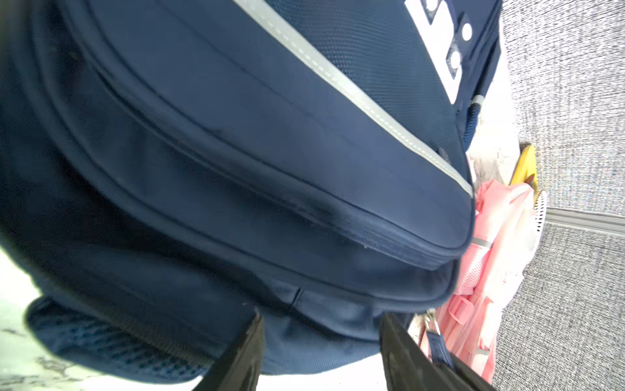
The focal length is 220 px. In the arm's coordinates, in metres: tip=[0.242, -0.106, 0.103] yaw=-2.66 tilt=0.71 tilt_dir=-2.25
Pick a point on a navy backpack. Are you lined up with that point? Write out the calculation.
Navy backpack: at (326, 192)
Going straight down, the gripper lands at: (292, 297)
Gap right in the image ≈ 0.008 m
Gap up in the image ≈ 0.051 m
Image right, in the arm's axes = (cos(yaw), sin(yaw)) = (cos(-2.66), sin(-2.66)) = (-0.886, -0.463)
Image up, in the arm's axes = (-sin(yaw), cos(yaw)) = (0.463, -0.886)
Move = gap right × image right + gap up × image up = 0.008 × (-0.886, -0.463) + 0.051 × (0.463, -0.886) = (0.017, -0.049) m
New position = tip + move = (0.242, -0.106) + (0.017, -0.049) = (0.259, -0.155) m
Length of the move = √(0.017² + (-0.049)²) = 0.052 m
Lined up (within 0.02 m)? 0.052 ≥ 0.02, so no
